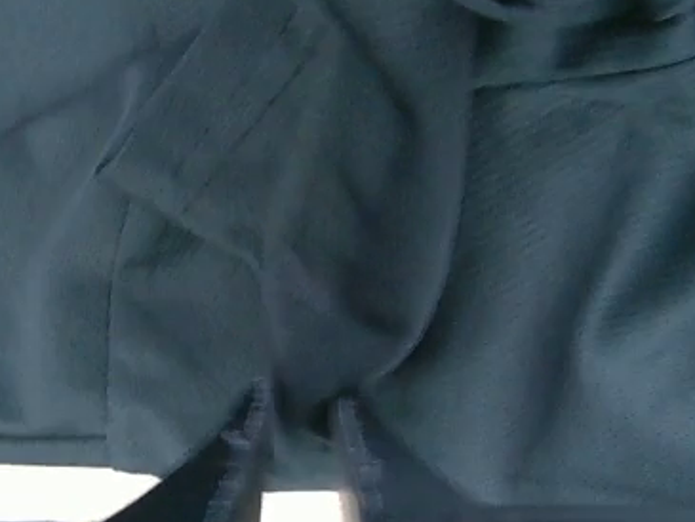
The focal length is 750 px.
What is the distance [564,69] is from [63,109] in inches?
3.75

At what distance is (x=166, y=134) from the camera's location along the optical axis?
0.14 meters

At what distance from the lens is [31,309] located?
157 millimetres

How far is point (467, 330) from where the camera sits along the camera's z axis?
0.498ft

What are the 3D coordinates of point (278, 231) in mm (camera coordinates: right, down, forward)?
(-14, -6, 150)

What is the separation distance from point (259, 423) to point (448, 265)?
0.05 m

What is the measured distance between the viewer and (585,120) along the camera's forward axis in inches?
5.58

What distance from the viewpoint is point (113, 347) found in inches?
6.21

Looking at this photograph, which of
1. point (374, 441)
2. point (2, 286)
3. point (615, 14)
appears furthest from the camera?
point (2, 286)

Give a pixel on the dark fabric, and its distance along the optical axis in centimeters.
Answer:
[282, 235], 15.0 centimeters

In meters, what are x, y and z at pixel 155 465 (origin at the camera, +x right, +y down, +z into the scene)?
(-0.043, 0.046, 0.165)

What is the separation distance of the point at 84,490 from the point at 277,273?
8.2cm

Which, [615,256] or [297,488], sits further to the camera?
[297,488]

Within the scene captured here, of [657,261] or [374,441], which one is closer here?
[374,441]

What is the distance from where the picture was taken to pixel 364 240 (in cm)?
14.9

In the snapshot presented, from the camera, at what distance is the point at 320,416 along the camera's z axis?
0.15 m

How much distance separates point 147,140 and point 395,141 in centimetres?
4.8

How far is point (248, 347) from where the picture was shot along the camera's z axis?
0.15 metres
